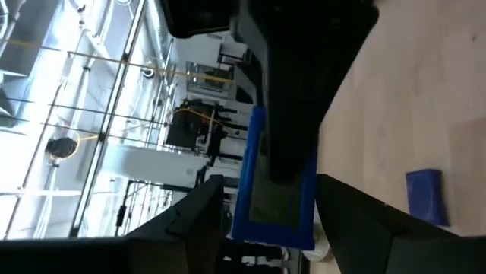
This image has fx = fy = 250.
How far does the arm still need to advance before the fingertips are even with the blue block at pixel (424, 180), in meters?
Approx. 0.147 m.
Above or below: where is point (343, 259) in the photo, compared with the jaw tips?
In the photo, point (343, 259) is below the jaw tips.
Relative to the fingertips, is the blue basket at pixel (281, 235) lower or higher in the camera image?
The blue basket at pixel (281, 235) is lower in the camera image.
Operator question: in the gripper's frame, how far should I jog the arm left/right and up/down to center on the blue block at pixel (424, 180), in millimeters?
Go 191 mm right and 81 mm down.
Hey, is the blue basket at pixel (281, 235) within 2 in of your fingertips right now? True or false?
True.
